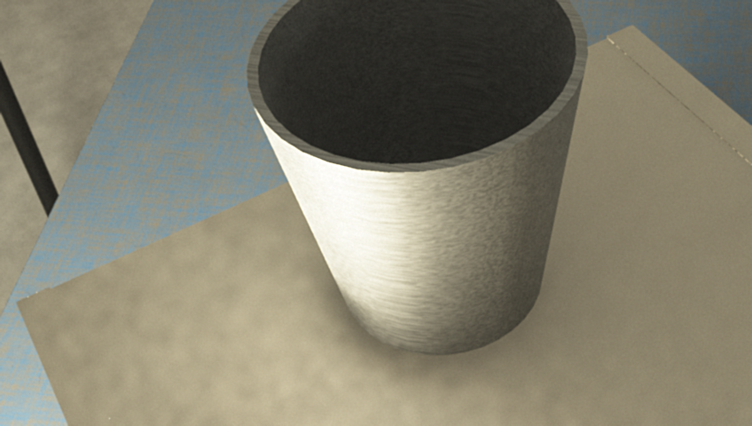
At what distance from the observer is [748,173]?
1.338 feet

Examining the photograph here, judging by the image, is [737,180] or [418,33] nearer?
[418,33]

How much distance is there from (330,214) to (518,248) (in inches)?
2.10

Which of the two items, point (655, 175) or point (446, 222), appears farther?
point (655, 175)

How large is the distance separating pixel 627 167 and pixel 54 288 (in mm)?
195

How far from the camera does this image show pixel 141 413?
0.370 metres

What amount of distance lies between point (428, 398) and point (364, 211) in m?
0.074

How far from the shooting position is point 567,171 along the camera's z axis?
1.372 ft

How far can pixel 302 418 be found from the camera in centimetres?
36.2

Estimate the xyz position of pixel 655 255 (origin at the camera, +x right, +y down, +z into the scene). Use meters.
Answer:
(0.088, 0.013, 0.389)

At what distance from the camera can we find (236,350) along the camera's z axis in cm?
38.2

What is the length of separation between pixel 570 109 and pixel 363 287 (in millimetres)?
81

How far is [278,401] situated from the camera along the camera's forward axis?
0.367m

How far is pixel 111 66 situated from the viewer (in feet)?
7.447

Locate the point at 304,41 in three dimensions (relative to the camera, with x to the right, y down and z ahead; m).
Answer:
(-0.020, -0.049, 0.356)

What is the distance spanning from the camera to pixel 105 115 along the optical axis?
113.7 centimetres

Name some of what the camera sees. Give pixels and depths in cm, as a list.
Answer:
- cup [421,103]: 38.7 cm

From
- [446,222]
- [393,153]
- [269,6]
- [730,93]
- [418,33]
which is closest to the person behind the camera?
[446,222]
